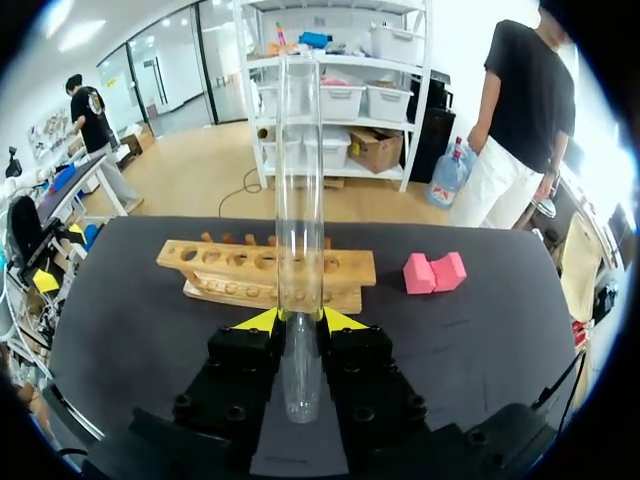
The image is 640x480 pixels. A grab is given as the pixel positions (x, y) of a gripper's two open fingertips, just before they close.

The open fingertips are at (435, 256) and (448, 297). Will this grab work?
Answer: Yes

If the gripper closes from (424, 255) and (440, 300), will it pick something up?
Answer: Yes

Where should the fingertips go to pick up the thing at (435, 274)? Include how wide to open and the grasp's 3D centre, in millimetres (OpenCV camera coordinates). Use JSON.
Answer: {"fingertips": [[428, 255], [432, 302]], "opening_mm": 78, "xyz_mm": [175, 63, 260]}

